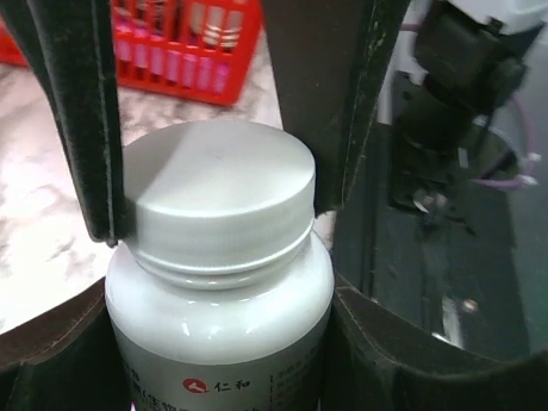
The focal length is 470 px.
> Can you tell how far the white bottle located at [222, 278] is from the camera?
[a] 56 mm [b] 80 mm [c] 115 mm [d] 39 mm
[b] 80 mm
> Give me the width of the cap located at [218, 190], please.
33 mm.
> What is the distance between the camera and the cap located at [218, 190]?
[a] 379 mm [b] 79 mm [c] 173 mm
[b] 79 mm
